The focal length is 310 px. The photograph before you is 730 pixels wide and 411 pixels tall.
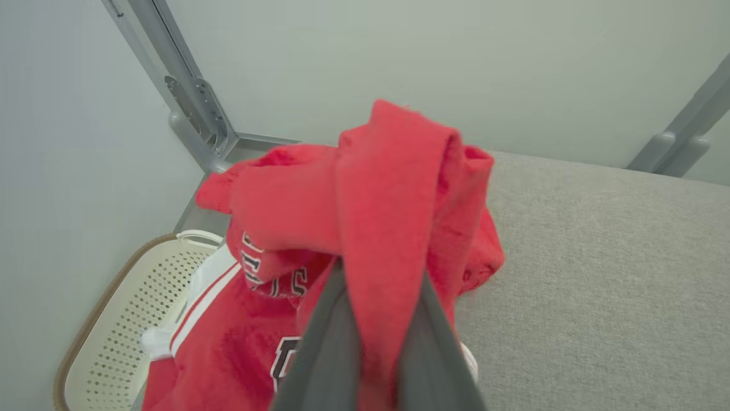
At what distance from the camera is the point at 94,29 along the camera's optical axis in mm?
448

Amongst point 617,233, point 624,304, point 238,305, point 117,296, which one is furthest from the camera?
point 117,296

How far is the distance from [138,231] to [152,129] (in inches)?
7.64

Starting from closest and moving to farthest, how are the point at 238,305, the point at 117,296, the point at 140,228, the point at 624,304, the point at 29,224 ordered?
the point at 238,305 < the point at 624,304 < the point at 29,224 < the point at 117,296 < the point at 140,228

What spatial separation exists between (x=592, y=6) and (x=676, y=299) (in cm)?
42.1

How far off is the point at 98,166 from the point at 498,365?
60.4 cm

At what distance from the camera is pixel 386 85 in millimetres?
621

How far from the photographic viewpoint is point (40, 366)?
403mm

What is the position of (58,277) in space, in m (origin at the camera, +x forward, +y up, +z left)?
(0.426, -0.103, 0.437)

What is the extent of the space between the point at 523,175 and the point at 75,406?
26.46 inches

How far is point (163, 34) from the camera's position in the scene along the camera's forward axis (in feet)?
1.967

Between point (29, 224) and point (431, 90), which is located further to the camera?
point (431, 90)

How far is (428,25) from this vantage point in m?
0.513

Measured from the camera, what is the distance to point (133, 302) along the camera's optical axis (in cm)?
52.8

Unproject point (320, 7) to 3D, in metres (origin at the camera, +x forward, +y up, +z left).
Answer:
(0.531, 0.343, 0.078)

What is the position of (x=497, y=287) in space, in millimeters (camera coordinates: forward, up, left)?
(260, -69, -112)

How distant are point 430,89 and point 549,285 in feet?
1.497

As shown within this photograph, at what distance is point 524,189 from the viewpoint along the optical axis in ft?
1.070

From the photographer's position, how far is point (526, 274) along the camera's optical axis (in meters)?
0.264

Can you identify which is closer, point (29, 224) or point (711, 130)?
point (29, 224)

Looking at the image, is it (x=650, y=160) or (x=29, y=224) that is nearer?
(x=29, y=224)

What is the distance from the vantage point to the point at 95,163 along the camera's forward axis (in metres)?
0.474

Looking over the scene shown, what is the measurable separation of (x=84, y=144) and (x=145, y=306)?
0.946 ft
